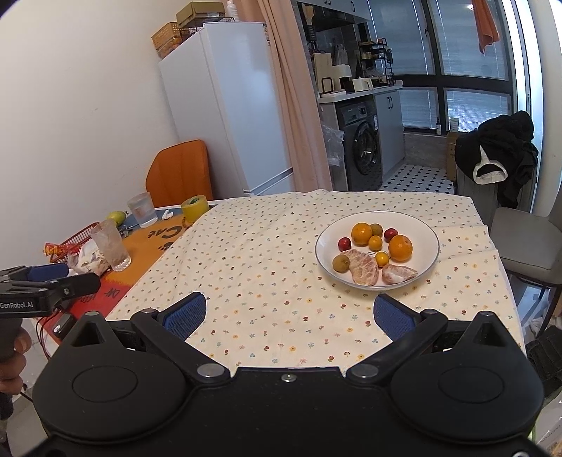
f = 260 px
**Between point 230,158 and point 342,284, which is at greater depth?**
point 230,158

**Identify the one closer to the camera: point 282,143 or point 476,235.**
point 476,235

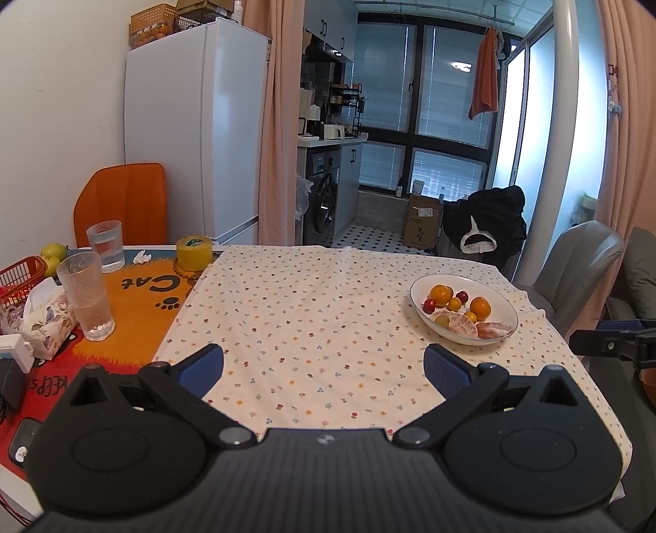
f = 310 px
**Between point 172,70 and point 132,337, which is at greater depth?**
point 172,70

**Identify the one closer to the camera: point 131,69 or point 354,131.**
point 131,69

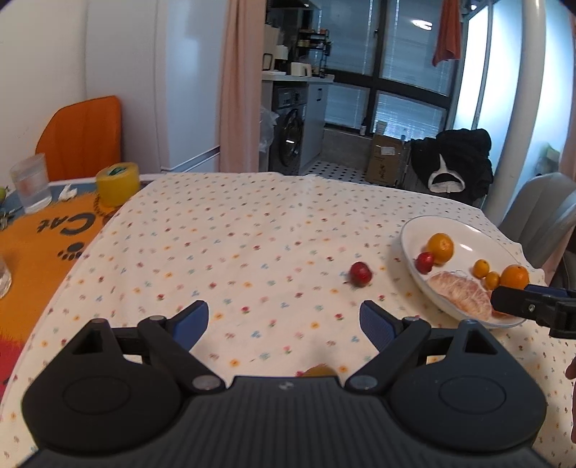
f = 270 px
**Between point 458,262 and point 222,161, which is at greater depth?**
point 222,161

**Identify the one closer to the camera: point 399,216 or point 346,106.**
point 399,216

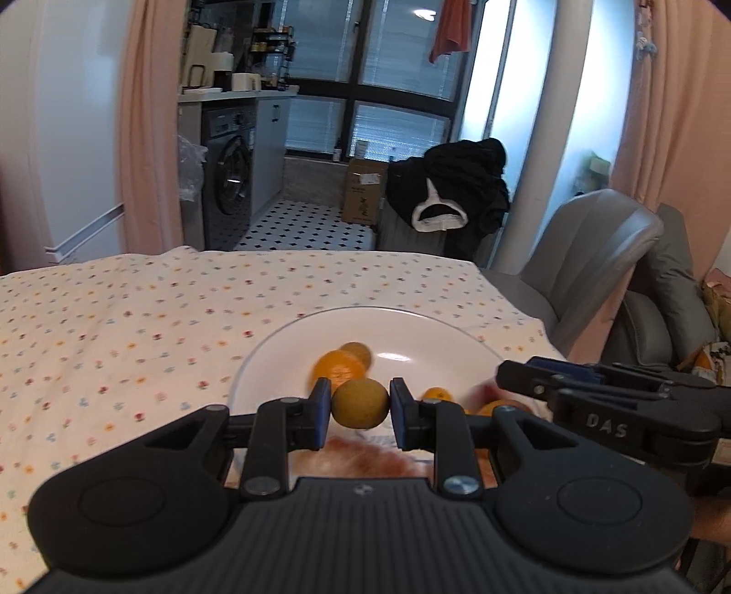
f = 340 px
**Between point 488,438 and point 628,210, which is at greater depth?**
point 628,210

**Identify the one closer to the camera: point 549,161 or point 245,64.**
point 549,161

